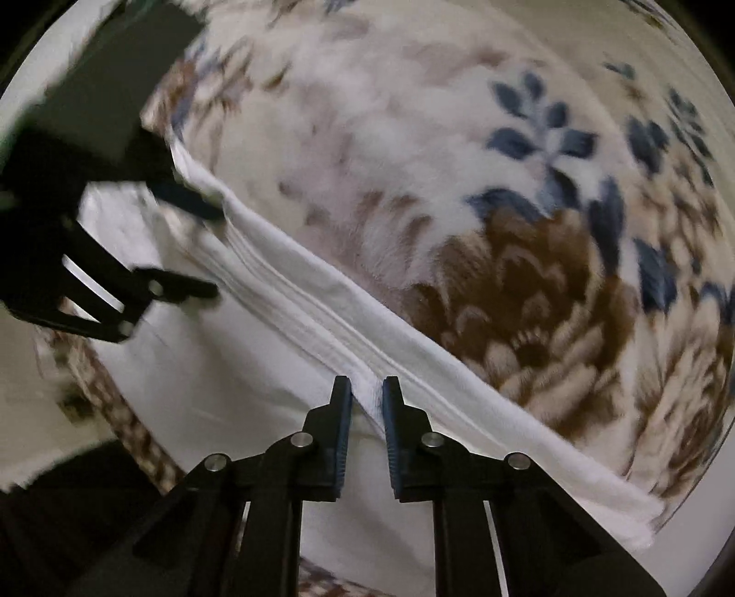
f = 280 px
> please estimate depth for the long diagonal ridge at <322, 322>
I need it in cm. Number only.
14.9
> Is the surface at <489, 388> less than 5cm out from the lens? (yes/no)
no
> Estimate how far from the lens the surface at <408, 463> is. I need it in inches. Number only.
2.8
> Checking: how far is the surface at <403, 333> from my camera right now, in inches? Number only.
5.5
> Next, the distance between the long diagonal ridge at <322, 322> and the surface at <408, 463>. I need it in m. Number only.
0.093
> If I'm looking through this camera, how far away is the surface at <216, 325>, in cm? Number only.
16.6
